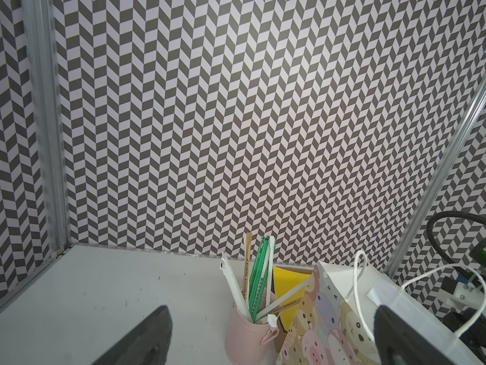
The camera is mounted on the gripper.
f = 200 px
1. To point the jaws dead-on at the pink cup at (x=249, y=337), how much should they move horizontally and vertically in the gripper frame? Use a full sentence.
To center the pink cup at (x=249, y=337) on the tool axis, the gripper moves 3.4cm to the left and 30.4cm down.
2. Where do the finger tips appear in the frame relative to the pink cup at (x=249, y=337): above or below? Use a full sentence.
In the frame, the finger tips are above the pink cup at (x=249, y=337).
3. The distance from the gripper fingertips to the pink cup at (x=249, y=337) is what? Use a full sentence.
The pink cup at (x=249, y=337) is located 35.2cm from the end effector's fingertips.
